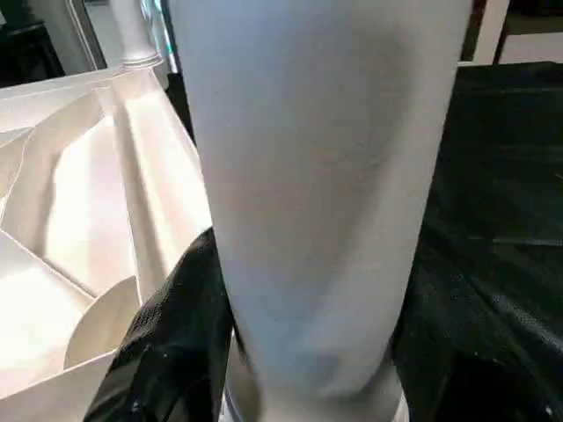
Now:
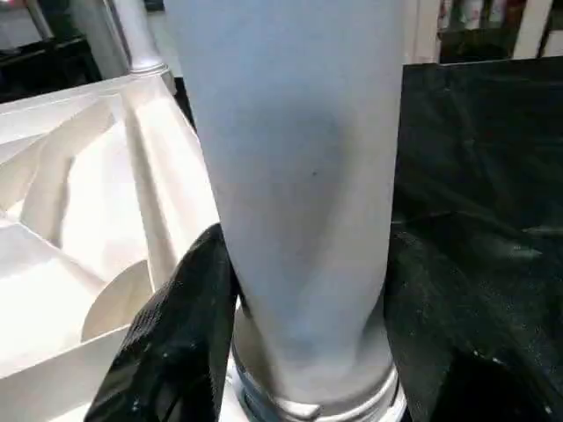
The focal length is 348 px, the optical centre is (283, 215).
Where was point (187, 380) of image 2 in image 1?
on the gripper
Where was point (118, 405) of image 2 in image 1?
on the gripper
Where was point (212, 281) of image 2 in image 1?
on the gripper
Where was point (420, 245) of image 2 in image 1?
on the gripper
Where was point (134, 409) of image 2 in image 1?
on the gripper
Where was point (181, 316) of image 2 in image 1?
on the gripper
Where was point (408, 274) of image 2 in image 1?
on the gripper
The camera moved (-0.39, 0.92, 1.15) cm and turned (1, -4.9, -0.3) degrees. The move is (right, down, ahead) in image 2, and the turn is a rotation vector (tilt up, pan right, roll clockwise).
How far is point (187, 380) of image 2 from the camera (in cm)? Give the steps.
Same point in image 1: it moves with the camera, so can't triangulate
Estimated depth ≈ 5.5 cm
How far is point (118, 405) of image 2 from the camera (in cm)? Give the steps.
Same point in image 1: it moves with the camera, so can't triangulate
Estimated depth ≈ 4.5 cm
